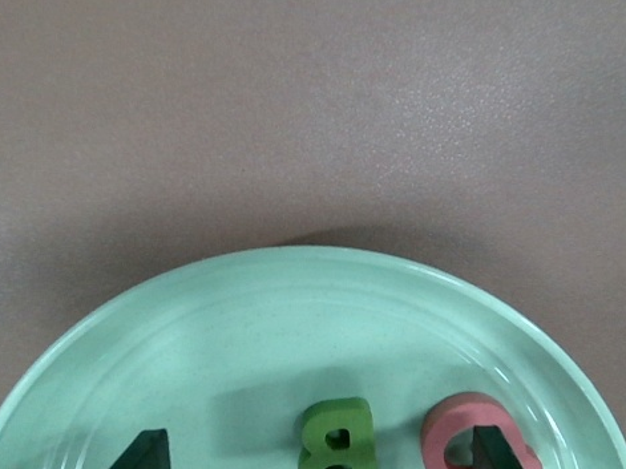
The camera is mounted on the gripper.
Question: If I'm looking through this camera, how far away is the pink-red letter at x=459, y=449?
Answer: Approx. 16.0cm.

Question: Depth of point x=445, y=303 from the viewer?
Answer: Approx. 14.5cm.

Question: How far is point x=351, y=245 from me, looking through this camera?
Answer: Approx. 16.1cm.

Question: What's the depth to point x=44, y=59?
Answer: Approx. 16.1cm.

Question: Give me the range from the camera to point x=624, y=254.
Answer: Approx. 15.6cm.

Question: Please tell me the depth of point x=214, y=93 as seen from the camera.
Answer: Approx. 15.9cm.

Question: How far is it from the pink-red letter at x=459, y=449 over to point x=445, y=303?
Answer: Approx. 5.2cm.

